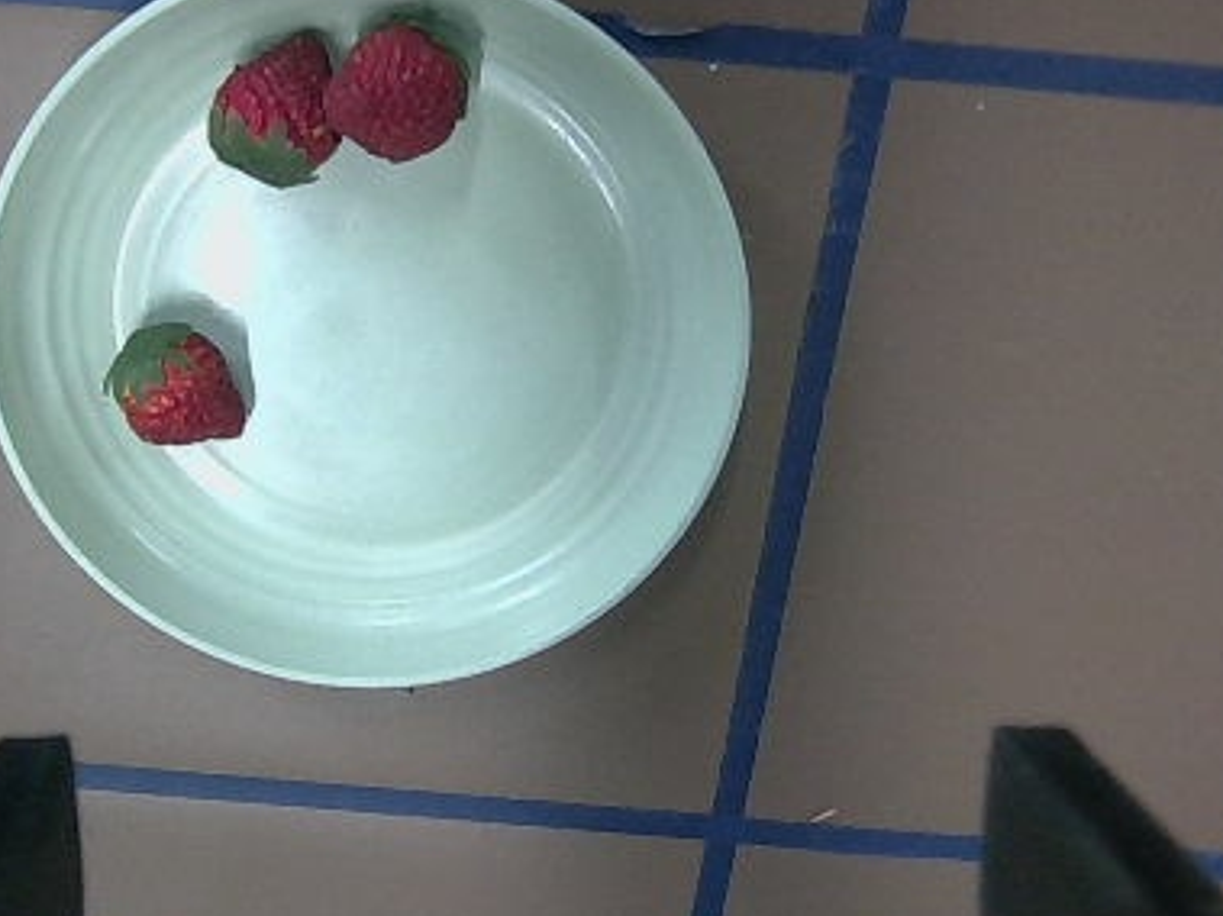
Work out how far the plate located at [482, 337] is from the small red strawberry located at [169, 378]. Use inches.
Around 3.3 in.
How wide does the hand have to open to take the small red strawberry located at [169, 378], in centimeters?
Just about 2.9 cm.
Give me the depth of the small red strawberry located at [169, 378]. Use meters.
About 0.382 m from the camera.
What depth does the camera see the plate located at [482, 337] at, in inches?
15.8 in from the camera.
